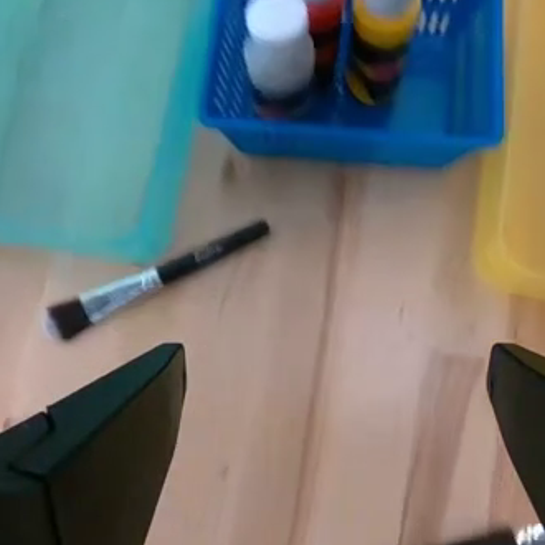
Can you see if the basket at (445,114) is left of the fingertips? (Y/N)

N

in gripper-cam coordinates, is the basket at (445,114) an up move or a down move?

up

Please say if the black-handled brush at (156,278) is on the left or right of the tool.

left

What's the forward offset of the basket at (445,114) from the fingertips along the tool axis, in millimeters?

242 mm

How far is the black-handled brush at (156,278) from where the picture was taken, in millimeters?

299 mm

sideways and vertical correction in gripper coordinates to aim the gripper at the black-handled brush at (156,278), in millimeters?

left: 87 mm, then down: 50 mm

